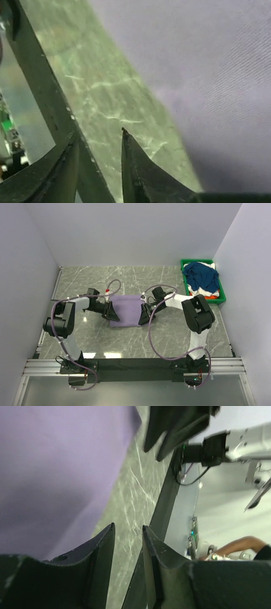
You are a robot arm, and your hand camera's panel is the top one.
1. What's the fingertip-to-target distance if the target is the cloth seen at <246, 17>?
8.3 cm
